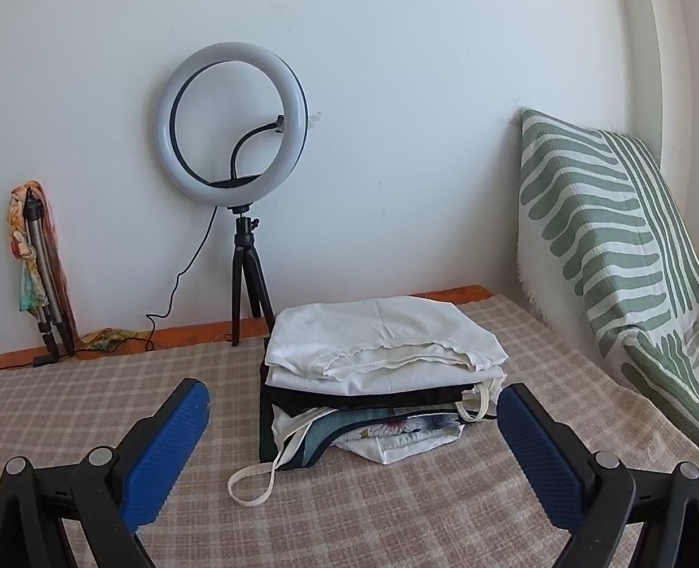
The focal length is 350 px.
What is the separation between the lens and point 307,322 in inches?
16.77

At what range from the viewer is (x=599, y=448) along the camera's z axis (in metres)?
0.268

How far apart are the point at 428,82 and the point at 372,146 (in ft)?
0.579

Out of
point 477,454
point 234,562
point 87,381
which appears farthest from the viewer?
point 87,381

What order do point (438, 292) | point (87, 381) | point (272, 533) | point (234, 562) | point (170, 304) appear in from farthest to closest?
point (438, 292), point (170, 304), point (87, 381), point (272, 533), point (234, 562)

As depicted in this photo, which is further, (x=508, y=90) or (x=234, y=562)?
(x=508, y=90)

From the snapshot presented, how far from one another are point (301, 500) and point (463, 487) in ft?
0.505

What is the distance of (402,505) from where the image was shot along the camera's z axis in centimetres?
27.1

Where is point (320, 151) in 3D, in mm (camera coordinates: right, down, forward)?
(-50, -232, 580)

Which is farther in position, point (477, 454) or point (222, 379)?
point (222, 379)

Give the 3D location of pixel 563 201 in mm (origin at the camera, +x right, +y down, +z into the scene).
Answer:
(402, -156, 558)

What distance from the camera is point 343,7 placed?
19.58 inches

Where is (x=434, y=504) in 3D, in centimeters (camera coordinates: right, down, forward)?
(7.8, 20.1, 26.8)

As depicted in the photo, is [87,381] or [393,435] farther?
[87,381]

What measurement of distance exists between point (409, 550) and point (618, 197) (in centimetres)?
72.8

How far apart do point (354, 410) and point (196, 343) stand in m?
0.351

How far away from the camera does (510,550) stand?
0.680 feet

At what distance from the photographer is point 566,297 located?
55.2 centimetres

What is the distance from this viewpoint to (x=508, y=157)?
66.7 centimetres

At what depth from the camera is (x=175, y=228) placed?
55.6 cm

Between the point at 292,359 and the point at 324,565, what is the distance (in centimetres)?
20.0

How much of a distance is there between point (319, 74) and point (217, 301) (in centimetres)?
45.0

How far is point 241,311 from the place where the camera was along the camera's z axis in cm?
62.4
